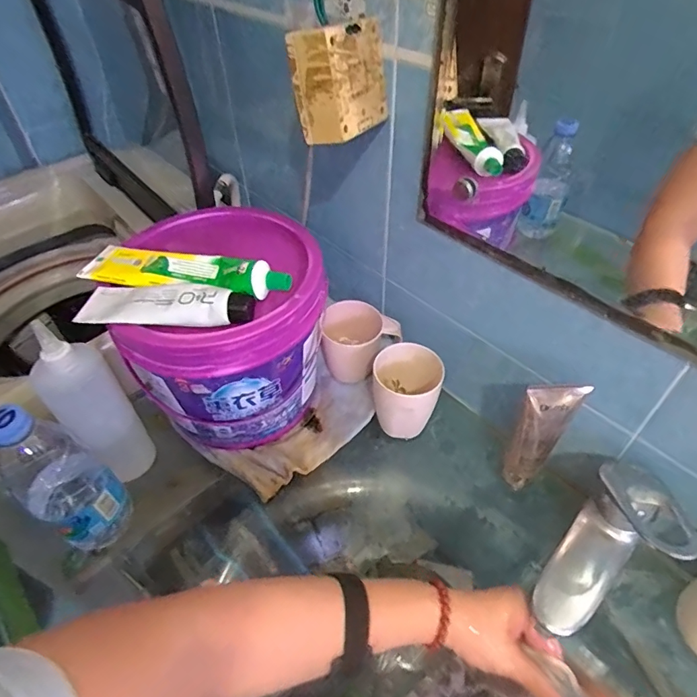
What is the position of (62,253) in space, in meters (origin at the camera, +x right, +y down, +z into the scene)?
(-0.677, -0.224, 1.119)

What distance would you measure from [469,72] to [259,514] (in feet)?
3.82

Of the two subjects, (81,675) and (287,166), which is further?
(287,166)

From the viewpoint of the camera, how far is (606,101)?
1.71 m

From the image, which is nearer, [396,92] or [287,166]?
[396,92]

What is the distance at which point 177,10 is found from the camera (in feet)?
1.69

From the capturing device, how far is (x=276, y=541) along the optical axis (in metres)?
0.54

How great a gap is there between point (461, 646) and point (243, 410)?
0.30 metres

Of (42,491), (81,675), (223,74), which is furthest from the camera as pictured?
(223,74)

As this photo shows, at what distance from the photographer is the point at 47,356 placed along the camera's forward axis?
42.7 cm

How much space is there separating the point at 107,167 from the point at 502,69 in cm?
98.5

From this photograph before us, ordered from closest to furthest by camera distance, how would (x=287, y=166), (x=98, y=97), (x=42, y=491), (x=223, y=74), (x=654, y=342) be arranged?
1. (x=654, y=342)
2. (x=42, y=491)
3. (x=223, y=74)
4. (x=287, y=166)
5. (x=98, y=97)

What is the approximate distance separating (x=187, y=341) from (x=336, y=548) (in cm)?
31.2

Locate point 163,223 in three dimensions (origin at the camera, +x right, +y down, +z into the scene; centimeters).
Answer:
(-21.7, -14.7, 55.4)

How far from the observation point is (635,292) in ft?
2.23

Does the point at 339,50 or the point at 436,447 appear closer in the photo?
the point at 339,50

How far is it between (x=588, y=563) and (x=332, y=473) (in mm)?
279

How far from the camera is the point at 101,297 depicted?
468mm

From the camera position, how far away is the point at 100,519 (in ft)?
1.54

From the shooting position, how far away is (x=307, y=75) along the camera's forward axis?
15.77 inches

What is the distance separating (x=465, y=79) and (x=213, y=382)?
3.644 feet

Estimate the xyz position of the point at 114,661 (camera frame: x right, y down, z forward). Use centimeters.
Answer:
(-14.2, 19.0, 28.6)

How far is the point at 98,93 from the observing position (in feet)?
3.34
